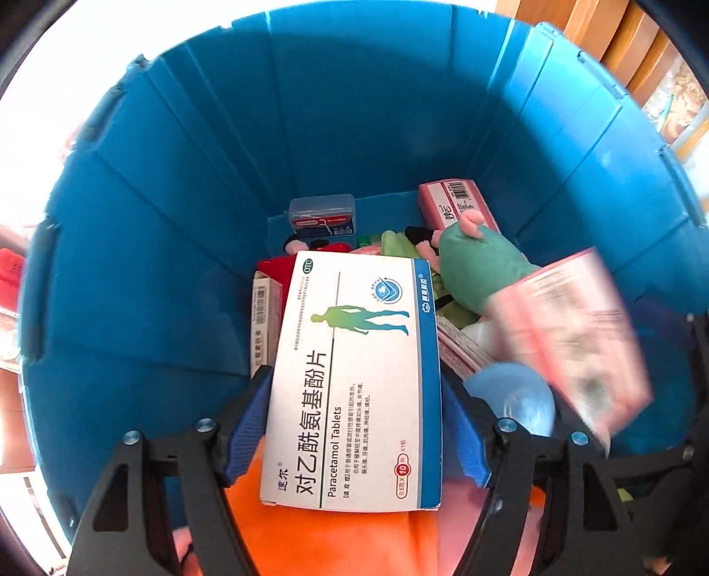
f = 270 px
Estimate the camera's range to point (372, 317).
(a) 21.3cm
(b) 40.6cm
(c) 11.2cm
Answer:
(c)
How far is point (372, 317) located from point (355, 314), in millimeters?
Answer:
7mm
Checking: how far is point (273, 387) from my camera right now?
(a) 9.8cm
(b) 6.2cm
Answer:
(a)
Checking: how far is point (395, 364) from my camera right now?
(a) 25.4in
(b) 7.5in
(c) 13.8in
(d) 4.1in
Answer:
(d)
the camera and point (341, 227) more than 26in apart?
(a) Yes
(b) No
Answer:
(b)
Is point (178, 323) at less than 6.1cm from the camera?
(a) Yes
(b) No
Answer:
(b)
